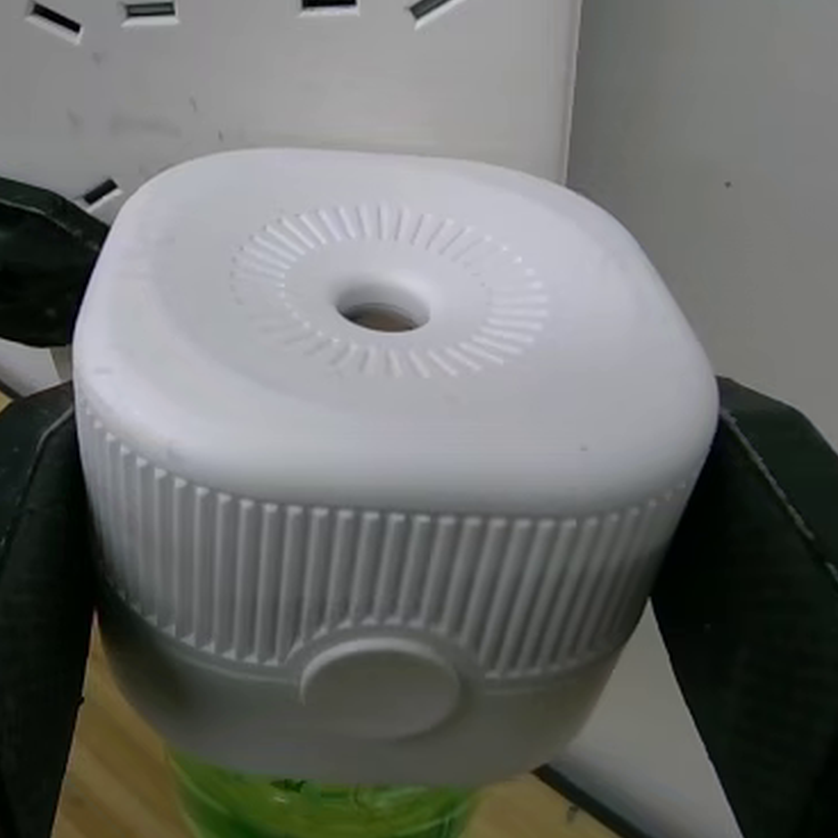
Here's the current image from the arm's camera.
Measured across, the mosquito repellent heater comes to 51 mm.
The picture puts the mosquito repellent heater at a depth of 68 mm.
